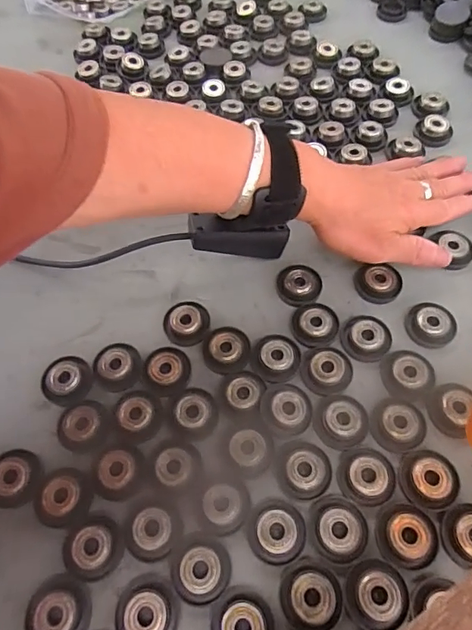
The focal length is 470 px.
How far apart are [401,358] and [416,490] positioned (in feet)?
0.266

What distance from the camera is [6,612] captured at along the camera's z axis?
26.1cm

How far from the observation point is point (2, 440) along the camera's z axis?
305 millimetres

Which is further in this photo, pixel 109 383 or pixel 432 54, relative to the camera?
pixel 432 54

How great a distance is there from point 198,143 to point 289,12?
365 mm

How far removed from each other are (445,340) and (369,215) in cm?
10.0

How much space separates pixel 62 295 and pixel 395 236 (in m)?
0.246

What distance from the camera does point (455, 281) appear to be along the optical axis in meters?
0.350

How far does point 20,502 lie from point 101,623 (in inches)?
3.23

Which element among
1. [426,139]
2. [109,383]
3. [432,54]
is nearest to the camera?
[109,383]

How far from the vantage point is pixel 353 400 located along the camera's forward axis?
0.303 m

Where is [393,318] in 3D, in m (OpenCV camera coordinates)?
(0.112, 0.001, 0.335)

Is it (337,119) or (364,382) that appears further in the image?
(337,119)

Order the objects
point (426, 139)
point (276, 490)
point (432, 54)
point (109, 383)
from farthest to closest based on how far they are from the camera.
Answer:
point (432, 54)
point (426, 139)
point (109, 383)
point (276, 490)

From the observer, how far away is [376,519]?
276 millimetres

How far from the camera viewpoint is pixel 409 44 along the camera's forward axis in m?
0.494

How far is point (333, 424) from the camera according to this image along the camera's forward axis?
29.4 cm

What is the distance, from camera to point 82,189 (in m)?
0.217

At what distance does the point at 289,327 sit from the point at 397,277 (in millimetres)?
87

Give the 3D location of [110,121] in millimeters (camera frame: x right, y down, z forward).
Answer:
(-60, -92, 217)

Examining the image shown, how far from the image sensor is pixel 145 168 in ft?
0.760

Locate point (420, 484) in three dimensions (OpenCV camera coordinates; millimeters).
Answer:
(105, 96, 277)
